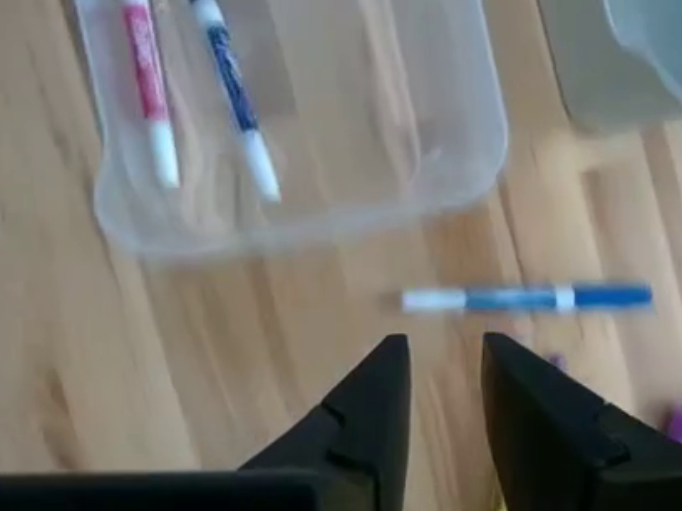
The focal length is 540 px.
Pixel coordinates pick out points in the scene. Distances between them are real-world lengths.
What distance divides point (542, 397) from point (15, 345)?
9.53 inches

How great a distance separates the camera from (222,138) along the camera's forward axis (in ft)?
0.849

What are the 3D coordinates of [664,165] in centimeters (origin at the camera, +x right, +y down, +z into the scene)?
(18.0, -5.1, 28.5)

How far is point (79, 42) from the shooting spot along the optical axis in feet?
0.828

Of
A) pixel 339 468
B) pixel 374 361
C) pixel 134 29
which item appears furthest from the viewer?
pixel 134 29

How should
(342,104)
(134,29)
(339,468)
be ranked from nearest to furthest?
1. (339,468)
2. (134,29)
3. (342,104)

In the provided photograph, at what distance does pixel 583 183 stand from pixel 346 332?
14.9 centimetres

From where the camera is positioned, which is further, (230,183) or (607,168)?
(607,168)

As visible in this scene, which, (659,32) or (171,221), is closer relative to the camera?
(171,221)

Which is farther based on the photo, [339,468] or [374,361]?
[374,361]

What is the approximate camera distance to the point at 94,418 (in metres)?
0.250

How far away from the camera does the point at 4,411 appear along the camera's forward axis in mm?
246

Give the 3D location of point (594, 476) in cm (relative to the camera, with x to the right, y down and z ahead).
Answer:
(2.7, 2.4, 5.5)

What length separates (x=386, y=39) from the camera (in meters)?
0.269

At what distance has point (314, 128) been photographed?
26.4 cm

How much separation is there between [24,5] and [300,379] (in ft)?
0.671

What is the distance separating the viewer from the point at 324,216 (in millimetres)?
264

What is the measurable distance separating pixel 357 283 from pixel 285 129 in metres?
0.081

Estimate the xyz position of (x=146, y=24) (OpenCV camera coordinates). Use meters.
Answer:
(-0.082, -0.099, 0.243)

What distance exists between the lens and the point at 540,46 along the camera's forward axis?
0.278 meters

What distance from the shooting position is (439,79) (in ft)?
0.891

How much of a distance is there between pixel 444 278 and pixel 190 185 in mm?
129
